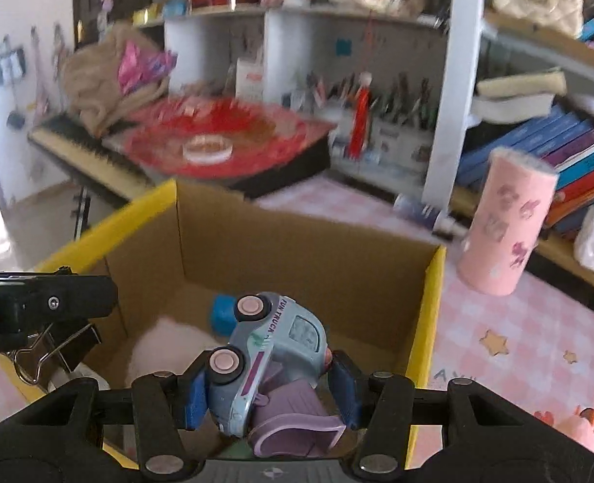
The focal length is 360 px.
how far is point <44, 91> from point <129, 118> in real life It comes to 1.727m.
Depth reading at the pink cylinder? Roughly 0.351m from the viewpoint.
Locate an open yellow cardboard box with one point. <428, 308>
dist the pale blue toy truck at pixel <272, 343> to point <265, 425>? About 0.028m.
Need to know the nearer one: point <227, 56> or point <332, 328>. It looks like point <332, 328> is nearer.
